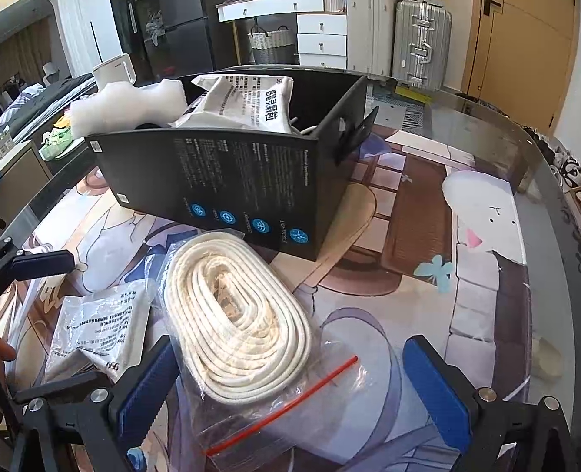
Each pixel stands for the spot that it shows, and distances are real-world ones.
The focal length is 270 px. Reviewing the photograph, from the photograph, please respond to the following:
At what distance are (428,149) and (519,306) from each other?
17.2 centimetres

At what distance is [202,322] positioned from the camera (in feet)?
0.344

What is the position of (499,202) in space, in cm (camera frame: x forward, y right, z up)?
(17.8, 17.9, 3.5)

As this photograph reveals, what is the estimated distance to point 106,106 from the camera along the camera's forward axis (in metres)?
0.133

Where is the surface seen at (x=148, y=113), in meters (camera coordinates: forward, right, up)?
(0.157, -0.100, 0.090)

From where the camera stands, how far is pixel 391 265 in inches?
5.60

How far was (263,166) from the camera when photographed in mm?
111

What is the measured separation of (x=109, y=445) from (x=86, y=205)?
0.247 m

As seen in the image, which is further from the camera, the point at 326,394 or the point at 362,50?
the point at 362,50

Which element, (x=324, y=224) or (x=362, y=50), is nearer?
(x=324, y=224)

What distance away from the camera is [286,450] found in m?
0.083

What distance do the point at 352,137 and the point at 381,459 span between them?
16.2cm

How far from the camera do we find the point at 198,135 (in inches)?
4.36

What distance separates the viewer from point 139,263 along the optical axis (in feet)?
0.504

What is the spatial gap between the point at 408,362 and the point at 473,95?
2371 millimetres

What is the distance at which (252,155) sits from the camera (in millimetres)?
109

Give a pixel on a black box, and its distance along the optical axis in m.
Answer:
(237,186), 0.127 m

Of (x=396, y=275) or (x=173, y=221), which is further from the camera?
(x=173, y=221)

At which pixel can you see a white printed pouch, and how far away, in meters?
(98, 325), 0.116 meters
